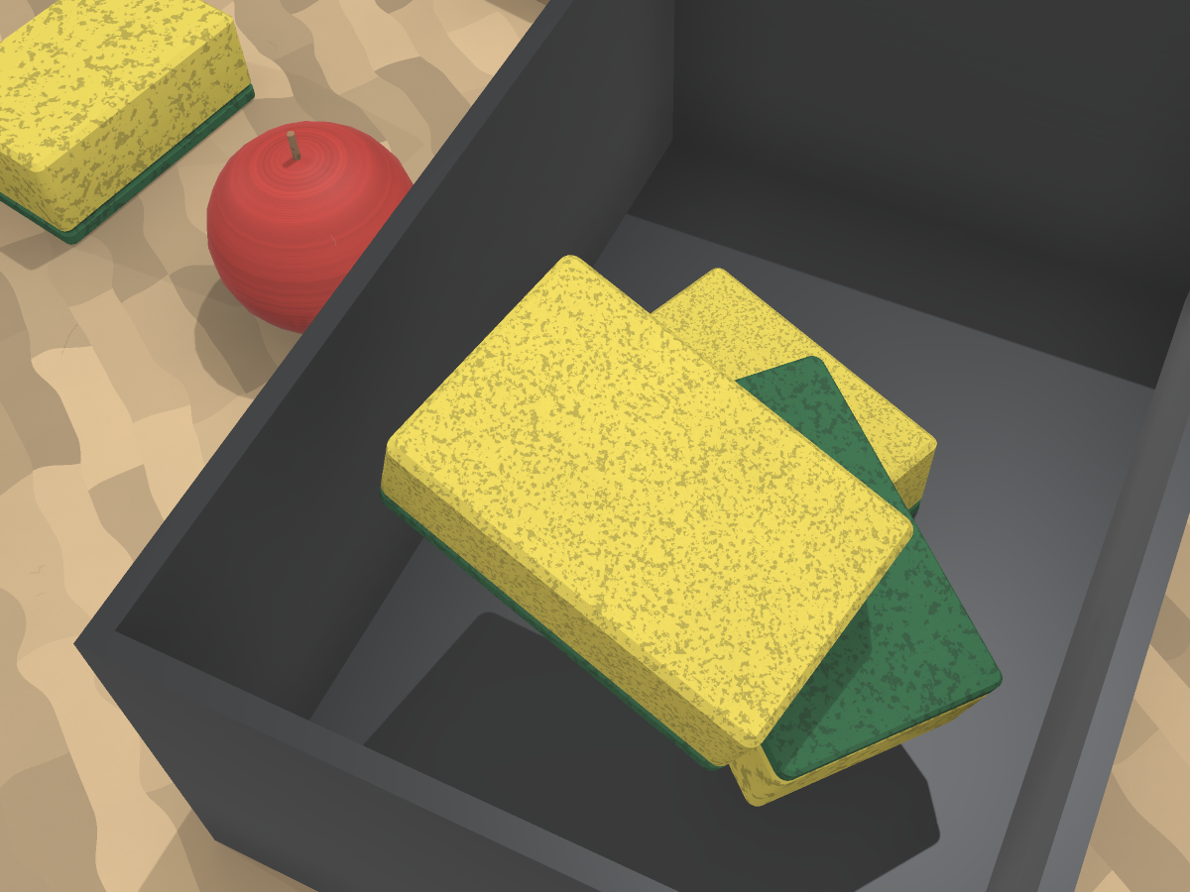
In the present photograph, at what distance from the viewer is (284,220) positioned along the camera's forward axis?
0.455 m

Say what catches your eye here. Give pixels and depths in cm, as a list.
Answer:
- sponge (643, 512): 32.8 cm

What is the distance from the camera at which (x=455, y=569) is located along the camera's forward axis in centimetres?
44.9

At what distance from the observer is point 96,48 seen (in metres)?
0.532

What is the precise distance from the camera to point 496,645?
0.434 metres

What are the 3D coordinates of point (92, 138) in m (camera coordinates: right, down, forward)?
(-0.173, -0.106, 0.512)

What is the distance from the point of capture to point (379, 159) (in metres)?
0.472

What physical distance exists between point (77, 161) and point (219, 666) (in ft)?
0.762

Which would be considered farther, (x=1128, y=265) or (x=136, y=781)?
(x=1128, y=265)

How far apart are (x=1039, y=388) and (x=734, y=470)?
184 millimetres

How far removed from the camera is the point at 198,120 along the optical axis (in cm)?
55.1

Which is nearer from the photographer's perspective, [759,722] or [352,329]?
[759,722]

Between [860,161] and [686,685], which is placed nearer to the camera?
[686,685]

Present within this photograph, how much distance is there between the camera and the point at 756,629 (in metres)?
0.323

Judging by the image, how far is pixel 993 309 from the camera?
498 mm

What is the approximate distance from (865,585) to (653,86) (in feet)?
0.773

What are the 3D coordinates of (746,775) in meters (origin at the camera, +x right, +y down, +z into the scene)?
(0.037, 0.081, 0.363)

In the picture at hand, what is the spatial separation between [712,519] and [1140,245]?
234mm
